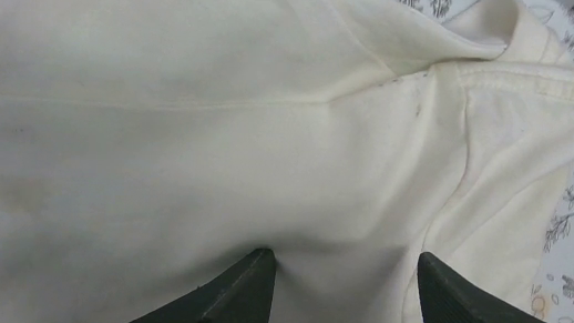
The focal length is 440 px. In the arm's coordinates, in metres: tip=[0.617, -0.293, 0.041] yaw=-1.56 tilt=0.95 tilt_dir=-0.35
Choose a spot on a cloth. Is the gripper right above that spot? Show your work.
Cloth: pixel (213, 99)
Where the gripper would land: (333, 258)
Error right in the image ≈ -0.041 m
Error up in the image ≈ 0.053 m
Image right, in the arm's axes = (cos(yaw), sin(yaw)) = (cos(-1.56), sin(-1.56)) = (0.011, -1.000)
Image up, in the arm's axes = (-sin(yaw), cos(yaw)) = (1.000, 0.011)
Move = error right * image right + error up * image up = -0.041 * (0.011, -1.000) + 0.053 * (1.000, 0.011) = (0.053, 0.042) m
Target = tip + move = (0.617, -0.293) + (0.053, 0.042) = (0.670, -0.251) m
Distance to move = sqrt(0.053^2 + 0.042^2) = 0.068 m
Lined up (within 0.02 m)? 0.068 >= 0.02, so no
